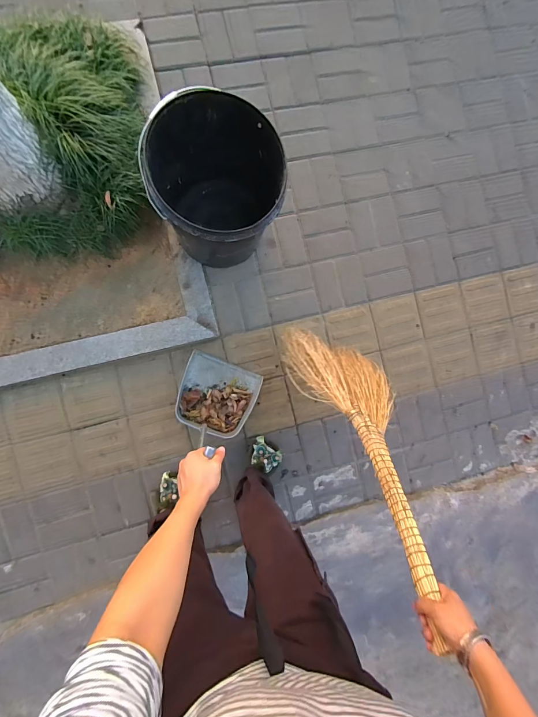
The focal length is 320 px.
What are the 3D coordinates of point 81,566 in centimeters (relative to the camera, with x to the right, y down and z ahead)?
(-66.4, 73.5, 114.7)

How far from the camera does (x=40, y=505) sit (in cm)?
113.7

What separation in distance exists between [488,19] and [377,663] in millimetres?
2553

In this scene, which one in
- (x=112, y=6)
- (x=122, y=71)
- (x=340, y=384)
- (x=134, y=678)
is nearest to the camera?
(x=134, y=678)

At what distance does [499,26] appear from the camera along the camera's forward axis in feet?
4.246

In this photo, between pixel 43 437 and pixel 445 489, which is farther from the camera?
pixel 445 489

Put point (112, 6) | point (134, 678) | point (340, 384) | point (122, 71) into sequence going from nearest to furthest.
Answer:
1. point (134, 678)
2. point (340, 384)
3. point (122, 71)
4. point (112, 6)

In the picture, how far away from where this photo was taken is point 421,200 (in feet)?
4.296

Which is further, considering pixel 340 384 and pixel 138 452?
pixel 138 452

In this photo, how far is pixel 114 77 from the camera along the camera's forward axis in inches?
41.58

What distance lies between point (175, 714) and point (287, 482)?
2.936ft

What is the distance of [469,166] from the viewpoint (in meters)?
1.284

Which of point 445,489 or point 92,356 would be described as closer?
point 92,356

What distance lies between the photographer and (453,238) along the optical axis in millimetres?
1330

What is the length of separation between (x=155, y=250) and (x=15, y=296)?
498mm

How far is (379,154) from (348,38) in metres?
0.469

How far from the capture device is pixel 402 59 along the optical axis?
130.0 cm

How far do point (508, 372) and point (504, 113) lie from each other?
104.1 cm

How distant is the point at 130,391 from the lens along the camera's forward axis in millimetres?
1190

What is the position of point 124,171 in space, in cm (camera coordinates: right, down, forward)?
(-45.4, -59.1, 102.1)

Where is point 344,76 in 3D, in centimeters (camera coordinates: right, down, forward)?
(30.0, -111.5, 127.9)

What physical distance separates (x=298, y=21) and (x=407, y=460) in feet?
5.815

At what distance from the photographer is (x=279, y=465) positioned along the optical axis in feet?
4.044
